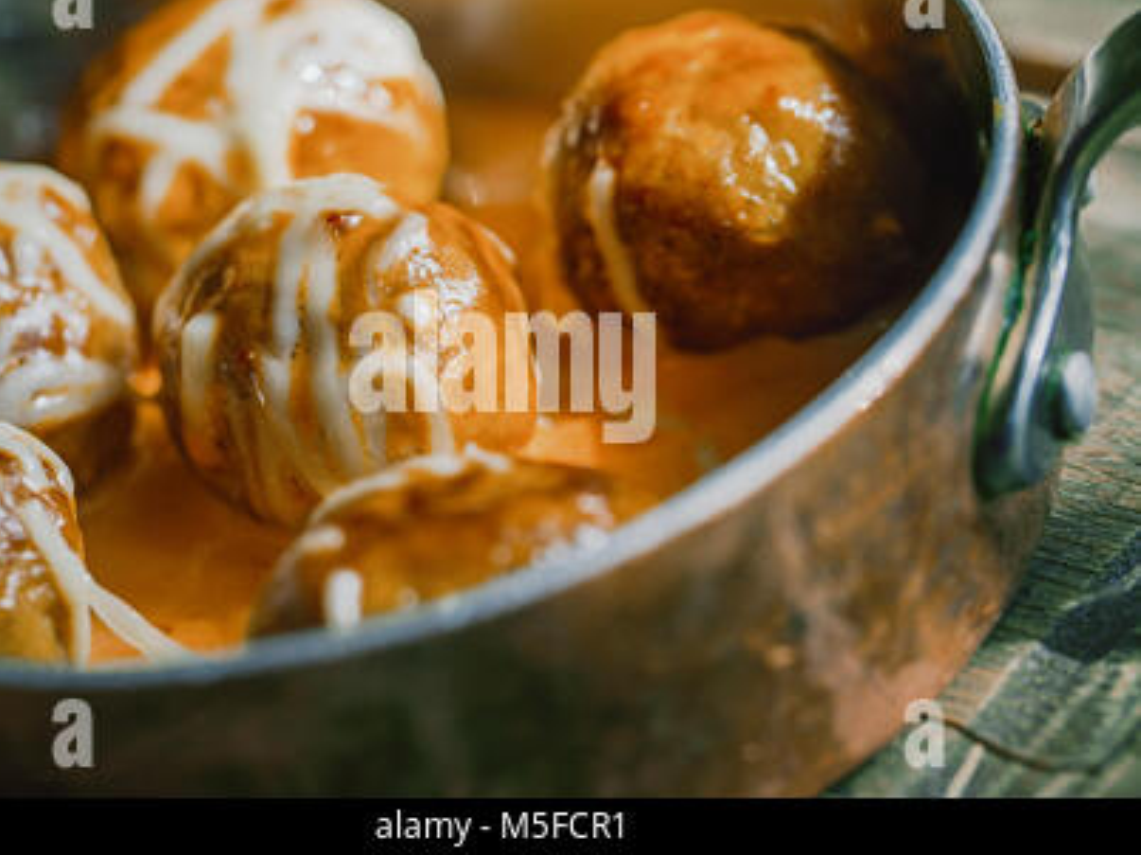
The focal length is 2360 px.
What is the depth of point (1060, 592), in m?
0.26
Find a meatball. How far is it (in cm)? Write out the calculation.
Position in the image: (438, 535)
Endpoints: (256, 606), (642, 492)
Size in pixels = √((642 − 256)² + (606 − 492)²) = 402 px
Actual size ≈ 3.9 cm
Distance = focal length × actual size / size in pixels = 2360 × 3.9 / 402 = 22.9 cm
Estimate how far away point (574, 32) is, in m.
0.33
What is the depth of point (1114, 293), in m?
0.30
